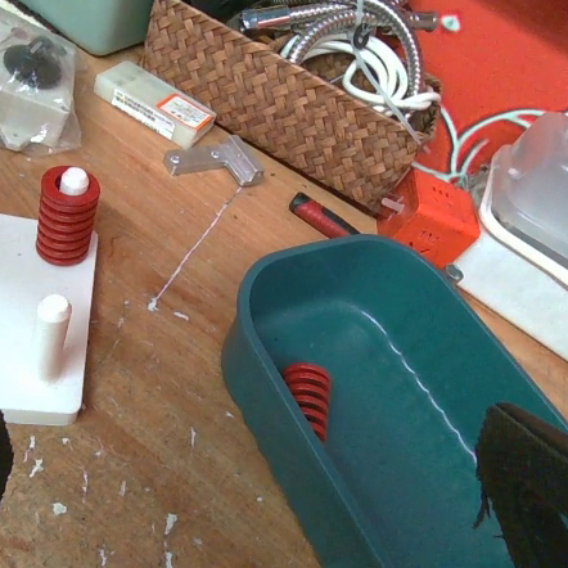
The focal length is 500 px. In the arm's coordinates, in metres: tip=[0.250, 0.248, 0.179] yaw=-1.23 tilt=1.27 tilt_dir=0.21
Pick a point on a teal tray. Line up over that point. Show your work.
Teal tray: at (384, 496)
Where the gripper would land: below the picture
Error right in the picture ~ 0.150 m
Error up in the picture ~ 0.057 m
Picture right, in the arm's axes = (cos(yaw), sin(yaw)) = (cos(-1.23), sin(-1.23)) = (0.334, -0.942)
Picture up, in the arm's axes = (-sin(yaw), cos(yaw)) = (0.942, 0.334)
Move = error right * picture right + error up * picture up = 0.150 * (0.334, -0.942) + 0.057 * (0.942, 0.334) = (0.104, -0.122) m
Target = tip + move = (0.250, 0.248) + (0.104, -0.122) = (0.354, 0.126) m
Distance to move = sqrt(0.104**2 + (-0.122)**2) = 0.160 m
Already lined up (within 0.02 m)? 0.160 >= 0.02, so no
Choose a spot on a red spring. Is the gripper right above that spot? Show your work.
Red spring: at (67, 215)
Where the gripper would land: below the picture
Error right in the picture ~ -0.057 m
Error up in the picture ~ 0.151 m
Picture right, in the arm's axes = (cos(yaw), sin(yaw)) = (cos(-1.23), sin(-1.23)) = (0.334, -0.942)
Picture up, in the arm's axes = (-sin(yaw), cos(yaw)) = (0.942, 0.334)
Move = error right * picture right + error up * picture up = -0.057 * (0.334, -0.942) + 0.151 * (0.942, 0.334) = (0.123, 0.104) m
Target = tip + move = (0.250, 0.248) + (0.123, 0.104) = (0.373, 0.352) m
Distance to move = sqrt(0.123**2 + 0.104**2) = 0.161 m
Lined up (within 0.02 m)? 0.161 >= 0.02, so no
